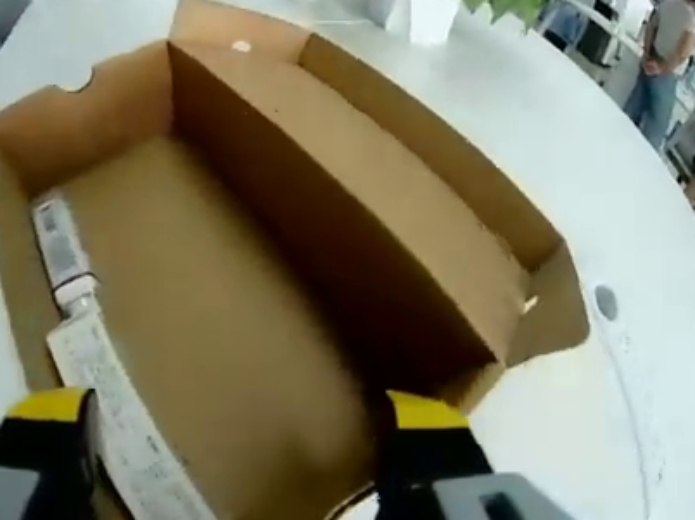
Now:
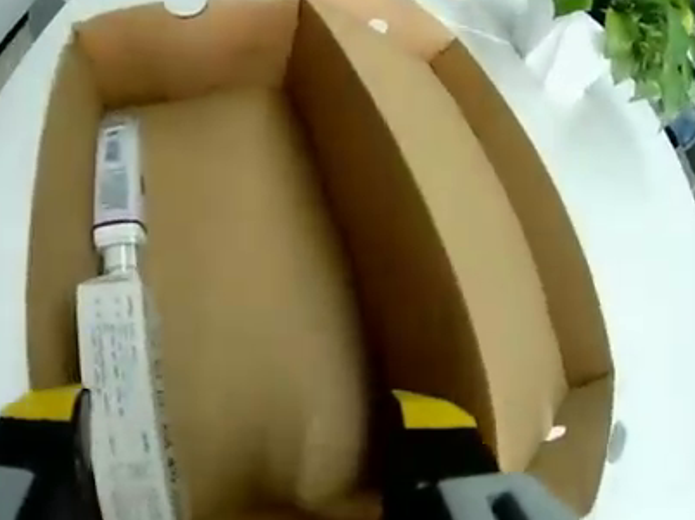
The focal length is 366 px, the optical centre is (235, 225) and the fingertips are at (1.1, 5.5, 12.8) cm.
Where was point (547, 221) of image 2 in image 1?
[453, 156]
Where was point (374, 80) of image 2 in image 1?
[253, 94]
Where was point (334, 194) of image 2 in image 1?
[249, 198]
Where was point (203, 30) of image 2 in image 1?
[96, 97]
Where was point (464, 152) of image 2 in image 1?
[357, 128]
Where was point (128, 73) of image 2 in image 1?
[43, 153]
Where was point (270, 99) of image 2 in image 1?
[169, 139]
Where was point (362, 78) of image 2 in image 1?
[242, 96]
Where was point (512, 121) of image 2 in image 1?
[389, 85]
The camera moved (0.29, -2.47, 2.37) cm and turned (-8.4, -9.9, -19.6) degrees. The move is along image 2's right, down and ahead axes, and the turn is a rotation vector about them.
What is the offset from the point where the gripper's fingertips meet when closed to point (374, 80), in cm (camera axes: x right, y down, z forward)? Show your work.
In image 1: (253, 94)
Lens distortion: too large to triangulate
Estimated depth ≈ 16.7 cm
Right of the camera ≈ 7.1 cm
Down from the camera ≈ -7.5 cm
Offset = (right, down, depth) − fingertips = (7.1, -7.5, 16.7) − (1.1, 5.5, 12.8) = (6.0, -13.0, 3.9) cm
Would closing now pinch that exact spot? no
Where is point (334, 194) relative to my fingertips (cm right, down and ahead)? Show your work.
In image 1: (249, 198)
Lens distortion: small
Without the rotation = (249, 198) rotated by (8.4, 9.9, 19.6) degrees = (331, 160)
Parallax in y = 160 − 194 = -34 px
Pixels from centre = 160 − 225 = -65 px
Depth = (focal length × move down − pixels from centre × move ahead) ÷ parallax = (366 × (-2.47) − (-65) × 2.37) ÷ (-34) = (-904.02 − (-154.05)) ÷ (-34) = -749.97 ÷ (-34) = 22.1 cm
Right of the camera ≈ 6.1 cm
Down from the camera ≈ -2.0 cm
Offset = (right, down, depth) − fingertips = (6.1, -2.0, 22.1) − (1.1, 5.5, 12.8) = (5.0, -7.5, 9.3) cm
Would closing now pinch that exact spot? no
